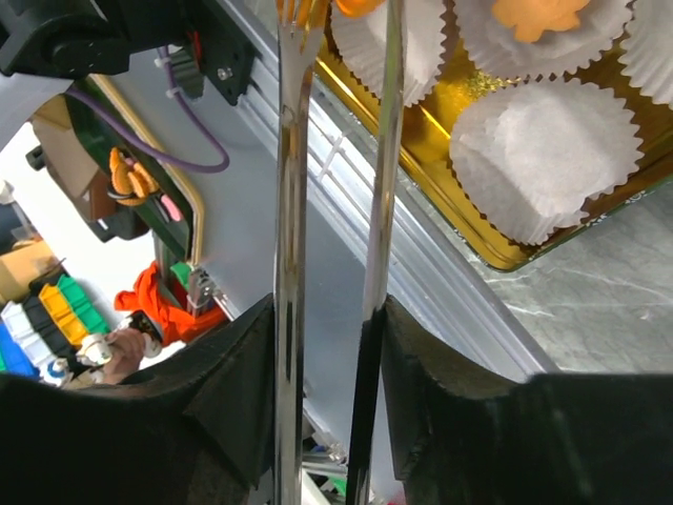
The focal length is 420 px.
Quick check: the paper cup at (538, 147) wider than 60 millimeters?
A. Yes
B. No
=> A. Yes
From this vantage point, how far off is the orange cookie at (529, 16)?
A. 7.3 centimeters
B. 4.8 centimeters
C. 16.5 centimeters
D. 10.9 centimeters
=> C. 16.5 centimeters
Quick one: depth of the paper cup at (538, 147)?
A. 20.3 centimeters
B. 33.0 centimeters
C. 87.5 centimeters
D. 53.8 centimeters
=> A. 20.3 centimeters
